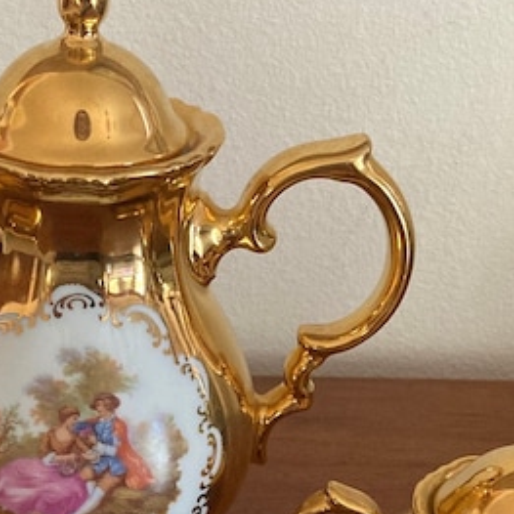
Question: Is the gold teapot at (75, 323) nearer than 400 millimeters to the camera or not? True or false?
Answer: false

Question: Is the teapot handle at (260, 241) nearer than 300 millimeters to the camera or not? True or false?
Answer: false

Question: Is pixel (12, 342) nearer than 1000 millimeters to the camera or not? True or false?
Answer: true

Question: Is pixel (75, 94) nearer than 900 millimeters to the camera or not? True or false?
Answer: true

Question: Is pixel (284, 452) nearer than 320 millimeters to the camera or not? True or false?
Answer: false

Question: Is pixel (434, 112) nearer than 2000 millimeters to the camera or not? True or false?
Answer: true

